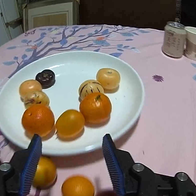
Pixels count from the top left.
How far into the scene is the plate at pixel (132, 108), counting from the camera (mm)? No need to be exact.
about 231 millimetres
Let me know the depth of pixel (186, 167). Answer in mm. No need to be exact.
about 169 millimetres
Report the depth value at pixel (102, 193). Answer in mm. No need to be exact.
about 134 millimetres
